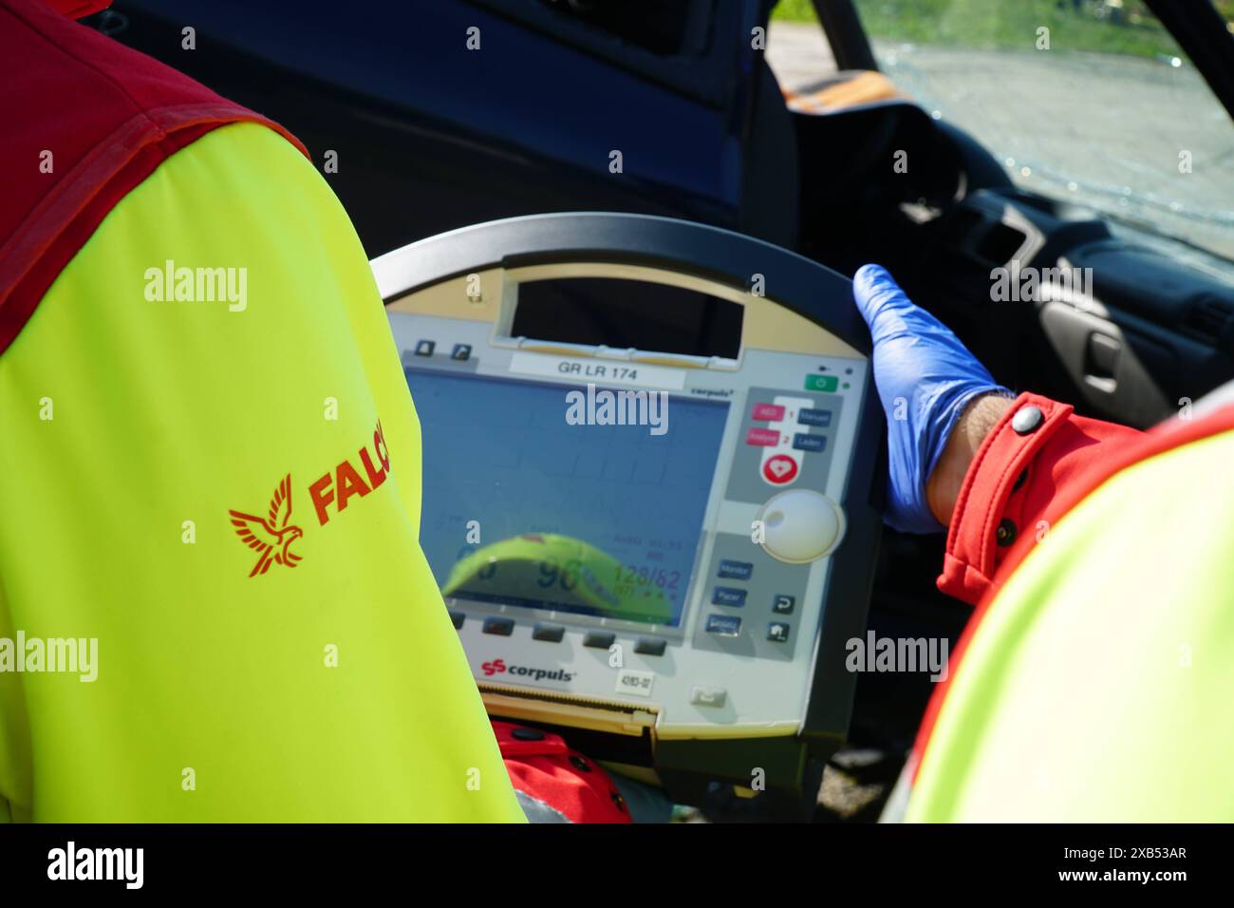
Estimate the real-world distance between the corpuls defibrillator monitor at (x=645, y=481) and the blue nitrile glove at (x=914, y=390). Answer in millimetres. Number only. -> 143
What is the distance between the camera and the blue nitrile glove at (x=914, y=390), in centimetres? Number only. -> 100.6
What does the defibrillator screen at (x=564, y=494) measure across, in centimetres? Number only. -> 14.4
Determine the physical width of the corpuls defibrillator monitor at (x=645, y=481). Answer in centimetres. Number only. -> 31.5
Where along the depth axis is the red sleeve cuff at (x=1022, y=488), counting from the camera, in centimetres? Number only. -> 91.7
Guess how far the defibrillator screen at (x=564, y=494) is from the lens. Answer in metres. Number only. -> 1.034
